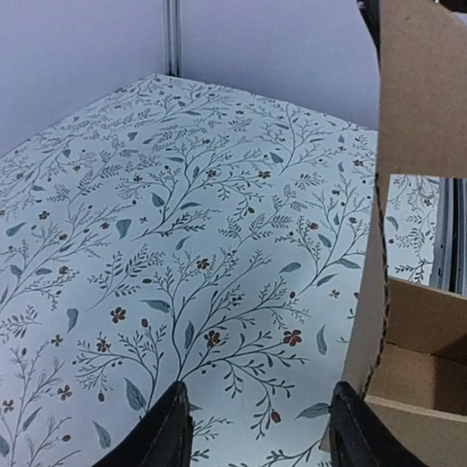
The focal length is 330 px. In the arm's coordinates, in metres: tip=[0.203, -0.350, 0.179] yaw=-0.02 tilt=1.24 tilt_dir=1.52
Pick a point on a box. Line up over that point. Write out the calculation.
Box: pixel (445, 388)
Going straight down, the gripper lands at: (239, 459)
Error right in the picture ≈ 0.151 m
Error up in the picture ≈ 0.033 m
Picture right, in the arm's axes = (cos(yaw), sin(yaw)) = (cos(-0.02), sin(-0.02)) = (1.000, -0.020)
Picture up, in the arm's axes = (-sin(yaw), cos(yaw)) = (0.020, 1.000)
Move = error right * picture right + error up * picture up = 0.151 * (1.000, -0.020) + 0.033 * (0.020, 1.000) = (0.152, 0.030) m
Goal = tip + move = (0.203, -0.350) + (0.152, 0.030) = (0.355, -0.320) m
Length of the move = sqrt(0.152^2 + 0.030^2) = 0.155 m
Lined up before the move (within 0.02 m)? 0.155 >= 0.02, so no
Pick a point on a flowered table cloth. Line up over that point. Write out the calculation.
Flowered table cloth: pixel (170, 235)
Going straight down, the gripper lands at: (239, 459)
Error right in the picture ≈ -0.089 m
Error up in the picture ≈ 0.233 m
Picture right, in the arm's axes = (cos(yaw), sin(yaw)) = (cos(-0.02), sin(-0.02)) = (1.000, -0.020)
Picture up, in the arm's axes = (-sin(yaw), cos(yaw)) = (0.020, 1.000)
Move = error right * picture right + error up * picture up = -0.089 * (1.000, -0.020) + 0.233 * (0.020, 1.000) = (-0.084, 0.235) m
Goal = tip + move = (0.203, -0.350) + (-0.084, 0.235) = (0.119, -0.115) m
Length of the move = sqrt((-0.084)^2 + 0.235^2) = 0.250 m
Lined up before the move (within 0.02 m)? 0.250 >= 0.02, so no
